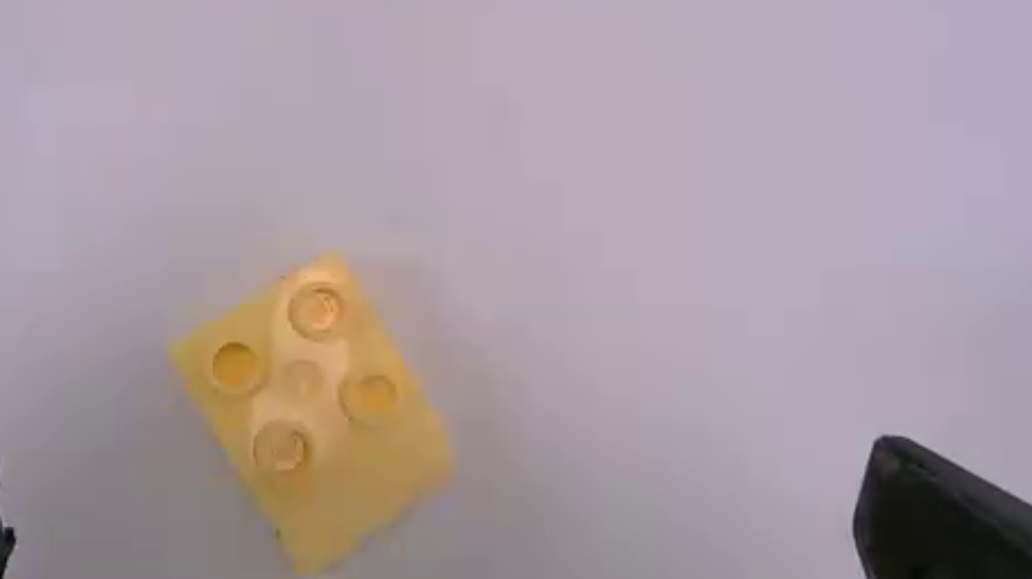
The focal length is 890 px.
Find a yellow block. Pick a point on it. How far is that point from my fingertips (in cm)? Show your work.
Where the fingertips would meet: pixel (430, 494), depth ~ 9.5 cm
Yellow block: pixel (313, 408), depth ~ 14.2 cm
Ahead = object depth - fingertip depth = 14.2 - 9.5 = 4.7 cm
Right of the fingertips ~ -1.8 cm
Down from the fingertips ~ 0.3 cm
Total distance = sqrt(ahead**2 + right**2 + down**2) = sqrt(4.7**2 + (-1.8)**2 + 0.3**2) = 5.0 cm
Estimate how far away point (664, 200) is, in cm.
18.6
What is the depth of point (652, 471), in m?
0.175
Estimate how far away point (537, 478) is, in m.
0.168
